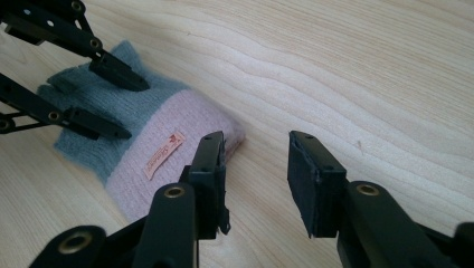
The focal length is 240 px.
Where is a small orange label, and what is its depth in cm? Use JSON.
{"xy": [177, 139], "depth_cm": 14.6}
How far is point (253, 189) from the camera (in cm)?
16.1
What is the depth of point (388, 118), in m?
0.160
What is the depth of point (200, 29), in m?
0.215
